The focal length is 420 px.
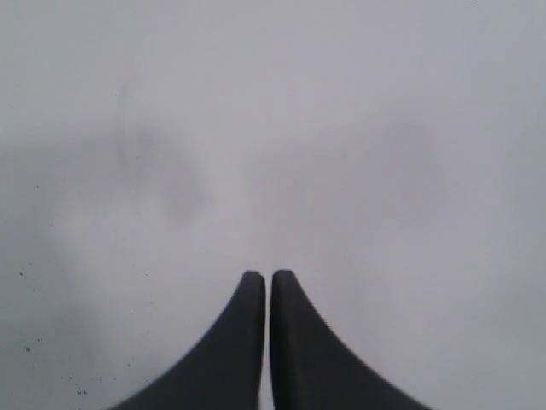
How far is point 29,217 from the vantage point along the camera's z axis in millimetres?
698

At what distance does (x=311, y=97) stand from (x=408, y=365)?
0.409 meters

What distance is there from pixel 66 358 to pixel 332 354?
2.452ft

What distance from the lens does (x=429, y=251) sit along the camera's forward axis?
603 millimetres

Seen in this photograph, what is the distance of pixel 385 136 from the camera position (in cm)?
61.8

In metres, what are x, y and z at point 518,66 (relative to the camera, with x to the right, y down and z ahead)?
(0.343, -0.168, 0.590)

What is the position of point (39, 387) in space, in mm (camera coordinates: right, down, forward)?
(-384, 331, 702)

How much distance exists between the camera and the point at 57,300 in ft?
2.282

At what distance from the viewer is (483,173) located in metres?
0.595

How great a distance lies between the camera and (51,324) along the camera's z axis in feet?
2.287

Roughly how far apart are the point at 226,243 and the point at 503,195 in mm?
405

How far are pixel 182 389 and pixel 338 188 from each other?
1.889ft

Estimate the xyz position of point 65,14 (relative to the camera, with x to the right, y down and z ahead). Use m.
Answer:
(-0.334, -0.278, 0.687)

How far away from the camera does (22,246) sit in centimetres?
70.1

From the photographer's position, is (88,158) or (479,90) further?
(88,158)

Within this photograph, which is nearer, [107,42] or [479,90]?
[479,90]

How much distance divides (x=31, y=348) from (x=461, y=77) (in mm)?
796

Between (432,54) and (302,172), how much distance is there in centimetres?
25.0

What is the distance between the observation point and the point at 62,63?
26.91 inches

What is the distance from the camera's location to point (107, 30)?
67.4 centimetres
